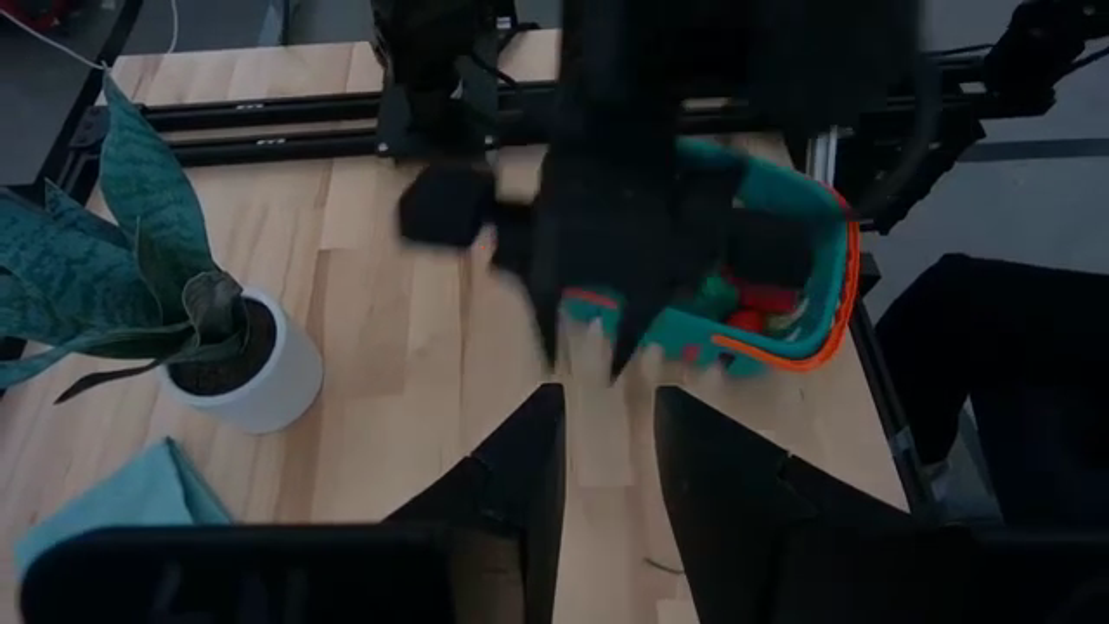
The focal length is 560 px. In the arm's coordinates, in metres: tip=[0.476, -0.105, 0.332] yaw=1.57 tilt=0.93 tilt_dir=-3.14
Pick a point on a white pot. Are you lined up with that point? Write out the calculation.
White pot: pixel (252, 356)
Where the gripper would land if it went straight down: (577, 610)
Gap right in the image ~ -0.235 m
Gap up in the image ~ 0.155 m
Image right, in the arm's axes = (cos(yaw), sin(yaw)) = (cos(1.57), sin(1.57)) = (0.001, 1.000)
Image up, in the arm's axes = (-sin(yaw), cos(yaw)) = (-1.000, 0.001)
Move = gap right * image right + gap up * image up = -0.235 * (0.001, 1.000) + 0.155 * (-1.000, 0.001) = (-0.155, -0.235) m
New position = tip + move = (0.476, -0.105) + (-0.155, -0.235) = (0.321, -0.340) m
Distance to move = sqrt((-0.155)**2 + (-0.235)**2) = 0.282 m
Lined up (within 0.02 m)? 0.282 >= 0.02, so no
